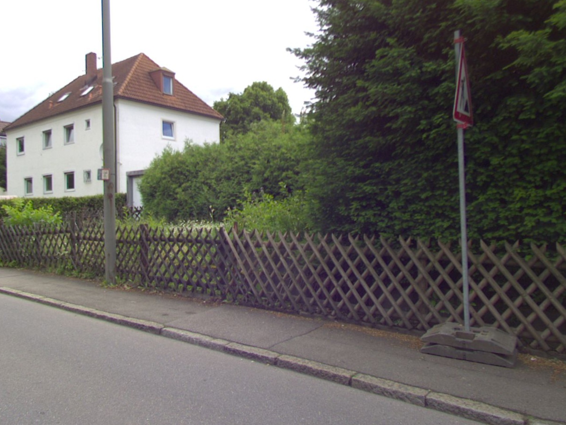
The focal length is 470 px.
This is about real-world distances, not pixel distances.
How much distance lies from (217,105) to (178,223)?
4081 centimetres

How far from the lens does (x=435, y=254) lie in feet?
17.0

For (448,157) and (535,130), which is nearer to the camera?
(535,130)

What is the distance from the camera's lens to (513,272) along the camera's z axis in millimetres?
4823

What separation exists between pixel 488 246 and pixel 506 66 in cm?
175

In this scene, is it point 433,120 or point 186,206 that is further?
point 186,206

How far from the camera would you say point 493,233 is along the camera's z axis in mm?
5098

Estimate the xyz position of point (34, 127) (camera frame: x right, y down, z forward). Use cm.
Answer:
(-1649, -546, 2885)

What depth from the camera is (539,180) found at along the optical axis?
16.0 feet

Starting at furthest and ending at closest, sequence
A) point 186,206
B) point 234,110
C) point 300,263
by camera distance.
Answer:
1. point 234,110
2. point 186,206
3. point 300,263

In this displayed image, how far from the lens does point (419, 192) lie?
17.6ft

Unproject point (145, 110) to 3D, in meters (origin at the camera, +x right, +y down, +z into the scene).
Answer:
(-7.84, -5.68, 25.65)

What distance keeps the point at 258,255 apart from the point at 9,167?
31.0 metres

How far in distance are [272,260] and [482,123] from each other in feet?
9.62

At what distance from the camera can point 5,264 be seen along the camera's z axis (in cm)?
1064

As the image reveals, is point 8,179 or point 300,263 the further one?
point 8,179

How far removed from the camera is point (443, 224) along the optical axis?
5.23 m

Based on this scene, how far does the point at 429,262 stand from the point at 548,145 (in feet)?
5.12

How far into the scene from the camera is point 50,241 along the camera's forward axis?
10692 mm

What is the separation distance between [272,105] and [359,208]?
47.8 metres

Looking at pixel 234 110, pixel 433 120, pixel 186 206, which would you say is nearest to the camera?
pixel 433 120

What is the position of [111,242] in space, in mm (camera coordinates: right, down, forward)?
(-3083, 533, 8038)

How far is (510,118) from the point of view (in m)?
4.85
